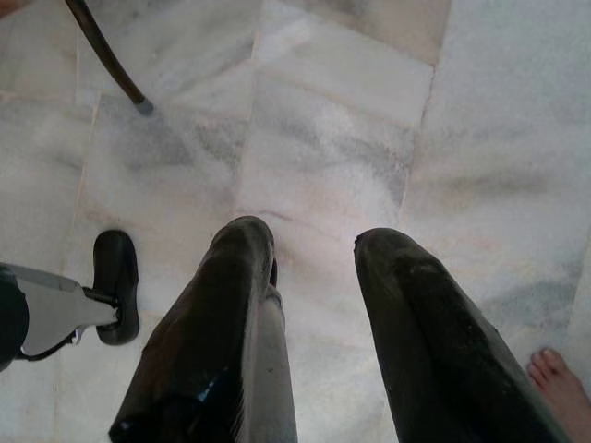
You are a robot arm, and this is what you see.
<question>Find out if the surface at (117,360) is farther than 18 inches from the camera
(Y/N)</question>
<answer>Y</answer>
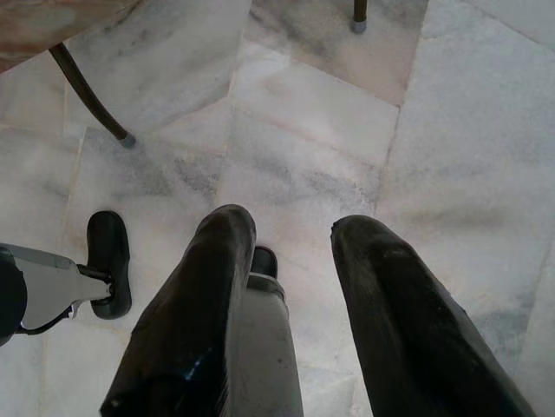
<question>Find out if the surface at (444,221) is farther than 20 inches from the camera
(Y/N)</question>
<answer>Y</answer>
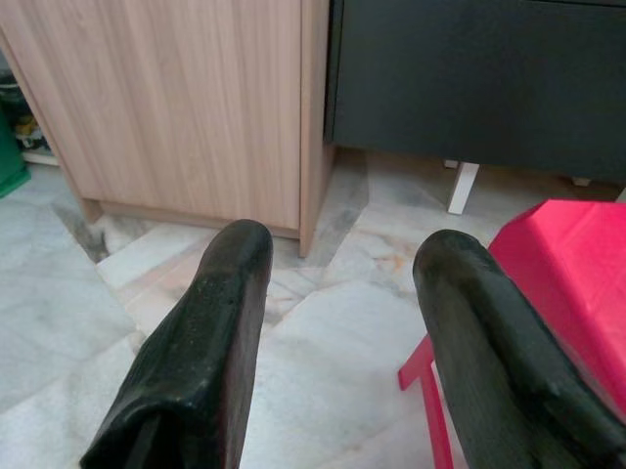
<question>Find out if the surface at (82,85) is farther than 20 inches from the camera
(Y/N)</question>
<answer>Y</answer>
